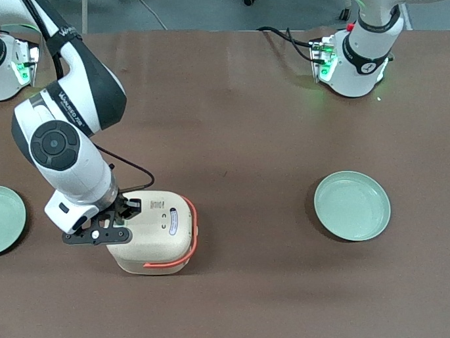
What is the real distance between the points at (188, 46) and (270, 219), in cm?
61.3
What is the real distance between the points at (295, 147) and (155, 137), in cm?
39.8
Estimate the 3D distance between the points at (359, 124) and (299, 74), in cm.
23.7
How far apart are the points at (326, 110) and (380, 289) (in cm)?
53.3
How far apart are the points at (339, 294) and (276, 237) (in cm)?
20.8
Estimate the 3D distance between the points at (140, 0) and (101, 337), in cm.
214.4
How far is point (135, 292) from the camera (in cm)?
108.3
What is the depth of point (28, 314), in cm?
106.8
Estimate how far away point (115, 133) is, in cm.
124.9
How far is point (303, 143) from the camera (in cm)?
122.3
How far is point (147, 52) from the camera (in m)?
1.338
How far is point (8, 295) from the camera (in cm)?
108.6
